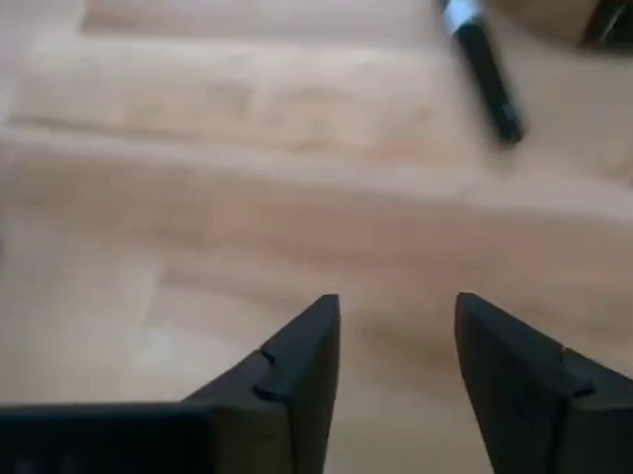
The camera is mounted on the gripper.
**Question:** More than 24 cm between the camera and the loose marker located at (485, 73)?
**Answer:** No

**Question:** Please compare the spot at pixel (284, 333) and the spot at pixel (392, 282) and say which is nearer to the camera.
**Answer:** The closer one is the spot at pixel (284, 333).

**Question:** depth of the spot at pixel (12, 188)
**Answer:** 20.1 cm, roughly.

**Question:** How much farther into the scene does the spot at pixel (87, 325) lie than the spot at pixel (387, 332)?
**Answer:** Just about 3.2 cm.

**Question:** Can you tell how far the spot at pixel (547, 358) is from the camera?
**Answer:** Maybe 6.6 cm.

